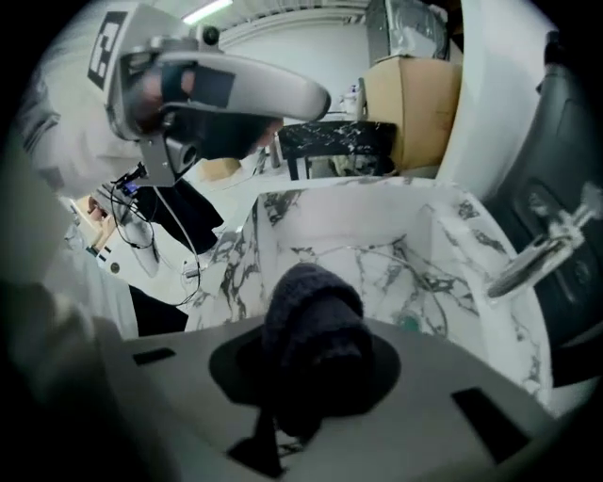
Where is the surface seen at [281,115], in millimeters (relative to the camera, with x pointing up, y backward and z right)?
(69, -63, -13)

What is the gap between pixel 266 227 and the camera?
0.270 m

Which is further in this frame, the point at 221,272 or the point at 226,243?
the point at 226,243

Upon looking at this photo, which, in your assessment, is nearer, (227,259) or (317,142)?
(227,259)

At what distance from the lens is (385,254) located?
323 mm

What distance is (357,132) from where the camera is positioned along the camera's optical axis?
1.581 ft

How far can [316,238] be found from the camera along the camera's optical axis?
331mm

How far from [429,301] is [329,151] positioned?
24.71 inches

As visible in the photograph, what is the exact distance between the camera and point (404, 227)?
0.947 ft

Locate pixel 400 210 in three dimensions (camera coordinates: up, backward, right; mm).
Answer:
(60, -252, 191)

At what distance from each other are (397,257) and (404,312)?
131 mm

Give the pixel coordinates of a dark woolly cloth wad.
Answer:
(311, 321)

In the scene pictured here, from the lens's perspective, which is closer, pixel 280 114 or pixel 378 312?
pixel 280 114

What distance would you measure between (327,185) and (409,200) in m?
0.163

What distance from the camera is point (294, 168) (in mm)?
657

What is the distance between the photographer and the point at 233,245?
16.6 cm

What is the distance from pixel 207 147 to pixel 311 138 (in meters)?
0.552

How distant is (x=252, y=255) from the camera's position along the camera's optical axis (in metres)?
0.212
